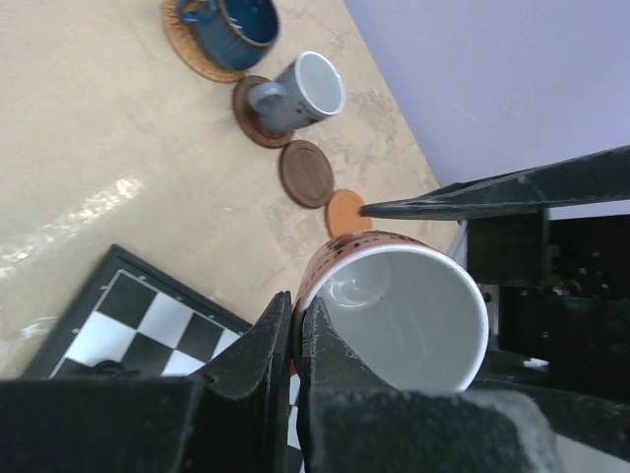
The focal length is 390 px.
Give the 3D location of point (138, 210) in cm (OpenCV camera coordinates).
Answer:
(-16.4, -2.6, 34.2)

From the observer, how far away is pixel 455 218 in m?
0.203

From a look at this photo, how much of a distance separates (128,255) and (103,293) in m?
0.034

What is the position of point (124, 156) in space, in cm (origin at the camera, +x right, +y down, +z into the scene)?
(-17.6, -7.5, 34.2)

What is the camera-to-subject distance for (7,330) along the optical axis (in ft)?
0.869

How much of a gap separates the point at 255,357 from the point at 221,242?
0.322m

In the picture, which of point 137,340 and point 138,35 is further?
point 138,35

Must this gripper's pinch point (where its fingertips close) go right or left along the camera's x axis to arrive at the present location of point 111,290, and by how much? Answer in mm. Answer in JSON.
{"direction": "left", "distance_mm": 155}

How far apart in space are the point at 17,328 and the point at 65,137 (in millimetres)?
152

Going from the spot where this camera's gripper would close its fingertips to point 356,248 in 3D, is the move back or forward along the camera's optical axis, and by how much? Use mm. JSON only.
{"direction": "back", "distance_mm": 18}

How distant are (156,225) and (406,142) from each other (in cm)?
48.4

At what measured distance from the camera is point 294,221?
470mm

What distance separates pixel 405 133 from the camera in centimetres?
69.3

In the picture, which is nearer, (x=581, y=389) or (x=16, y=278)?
(x=581, y=389)

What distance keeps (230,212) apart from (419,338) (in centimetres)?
29.5

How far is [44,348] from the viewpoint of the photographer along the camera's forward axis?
26.2 centimetres

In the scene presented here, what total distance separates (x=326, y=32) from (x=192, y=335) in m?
0.485

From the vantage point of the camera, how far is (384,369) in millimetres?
157

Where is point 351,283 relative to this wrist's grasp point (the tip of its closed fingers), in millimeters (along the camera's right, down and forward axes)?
(22, -4, 31)

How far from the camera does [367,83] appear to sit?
637 mm

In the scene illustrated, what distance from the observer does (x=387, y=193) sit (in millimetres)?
617

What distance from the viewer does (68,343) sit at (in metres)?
0.271

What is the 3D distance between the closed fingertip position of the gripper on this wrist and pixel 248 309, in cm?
26.8

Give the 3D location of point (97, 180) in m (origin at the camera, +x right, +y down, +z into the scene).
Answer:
(-0.189, -0.050, 0.322)

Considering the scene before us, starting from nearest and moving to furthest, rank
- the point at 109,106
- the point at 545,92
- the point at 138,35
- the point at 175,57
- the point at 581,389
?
the point at 581,389, the point at 109,106, the point at 138,35, the point at 175,57, the point at 545,92

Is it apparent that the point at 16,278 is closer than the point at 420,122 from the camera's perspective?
Yes

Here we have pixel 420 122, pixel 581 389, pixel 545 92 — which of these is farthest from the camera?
pixel 420 122
